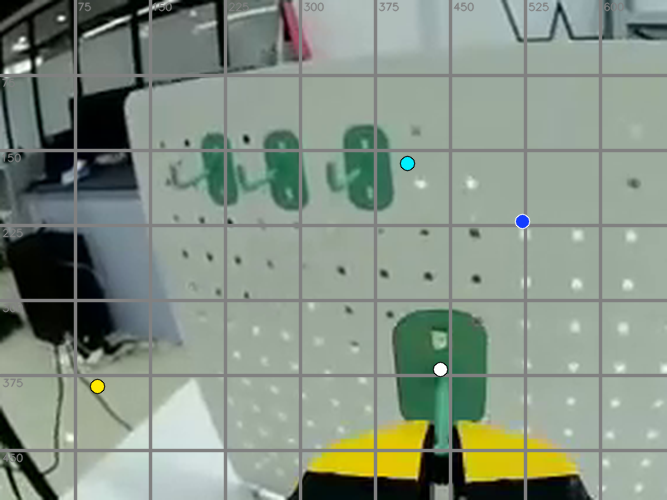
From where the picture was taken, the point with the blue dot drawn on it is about 223 mm away.
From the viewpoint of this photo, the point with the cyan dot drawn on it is 240 mm away.
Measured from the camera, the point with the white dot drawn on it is 130 mm away.
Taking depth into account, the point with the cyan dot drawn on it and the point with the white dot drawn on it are 134 mm apart.
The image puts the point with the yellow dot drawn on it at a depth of 2019 mm.
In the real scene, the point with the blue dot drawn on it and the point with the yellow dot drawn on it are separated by 2241 mm, point to point.
